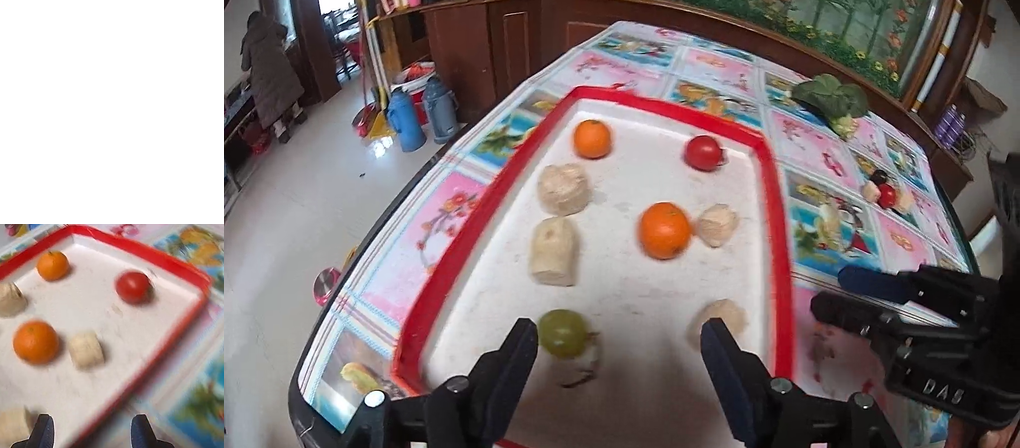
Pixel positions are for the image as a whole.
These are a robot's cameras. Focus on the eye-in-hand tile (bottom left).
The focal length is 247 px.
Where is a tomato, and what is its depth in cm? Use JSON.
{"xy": [133, 287], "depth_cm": 20.7}
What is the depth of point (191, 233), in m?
0.297
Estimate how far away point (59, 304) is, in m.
0.241
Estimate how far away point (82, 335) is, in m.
0.184
